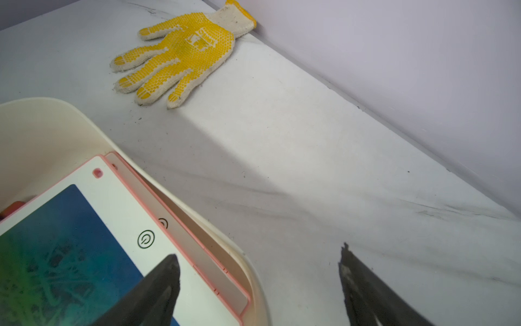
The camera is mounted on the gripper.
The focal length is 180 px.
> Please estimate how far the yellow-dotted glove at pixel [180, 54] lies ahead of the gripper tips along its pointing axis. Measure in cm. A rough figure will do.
About 25 cm.
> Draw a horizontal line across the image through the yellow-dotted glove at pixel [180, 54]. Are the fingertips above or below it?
In the image, the fingertips are below the yellow-dotted glove at pixel [180, 54].
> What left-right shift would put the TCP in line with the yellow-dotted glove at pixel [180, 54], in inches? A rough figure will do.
Best guess: 5 in left.
